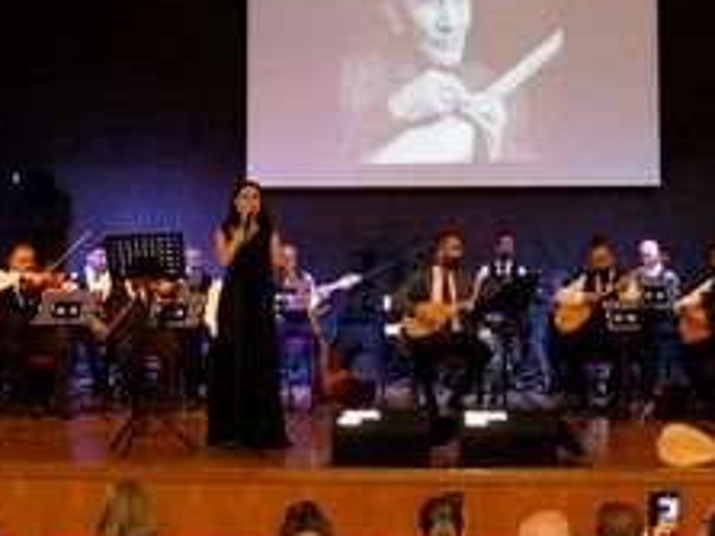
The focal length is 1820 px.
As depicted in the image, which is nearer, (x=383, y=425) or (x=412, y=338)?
(x=383, y=425)

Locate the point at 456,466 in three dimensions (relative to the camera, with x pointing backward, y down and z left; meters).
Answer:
(-9.40, 1.02, -0.51)

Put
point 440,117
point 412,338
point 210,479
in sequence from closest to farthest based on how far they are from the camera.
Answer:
point 210,479 → point 412,338 → point 440,117

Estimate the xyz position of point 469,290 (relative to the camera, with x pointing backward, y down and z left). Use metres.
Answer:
(-12.81, 0.16, -0.79)

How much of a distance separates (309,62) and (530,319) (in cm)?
285

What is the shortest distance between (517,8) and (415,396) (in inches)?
164

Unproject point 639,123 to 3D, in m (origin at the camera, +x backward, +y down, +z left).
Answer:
(-15.17, -1.21, -2.36)

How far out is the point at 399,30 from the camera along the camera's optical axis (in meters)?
15.1

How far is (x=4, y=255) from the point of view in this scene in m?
16.4

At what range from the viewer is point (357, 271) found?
621 inches

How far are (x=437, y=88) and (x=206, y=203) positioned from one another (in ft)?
8.01

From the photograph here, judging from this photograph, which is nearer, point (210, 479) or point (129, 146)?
point (210, 479)

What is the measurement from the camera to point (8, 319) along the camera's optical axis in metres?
12.8

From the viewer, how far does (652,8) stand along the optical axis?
15150mm

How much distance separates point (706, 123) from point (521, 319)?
4188 millimetres

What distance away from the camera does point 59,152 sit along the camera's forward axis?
53.6 feet

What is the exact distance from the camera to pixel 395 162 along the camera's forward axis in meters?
15.1

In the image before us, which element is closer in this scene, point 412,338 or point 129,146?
point 412,338

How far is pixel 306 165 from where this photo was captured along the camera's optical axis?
603 inches

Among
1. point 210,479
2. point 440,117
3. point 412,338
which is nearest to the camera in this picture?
point 210,479

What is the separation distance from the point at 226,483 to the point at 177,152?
24.9 feet

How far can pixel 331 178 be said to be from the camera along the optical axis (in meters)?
15.3

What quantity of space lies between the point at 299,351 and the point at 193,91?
279 centimetres
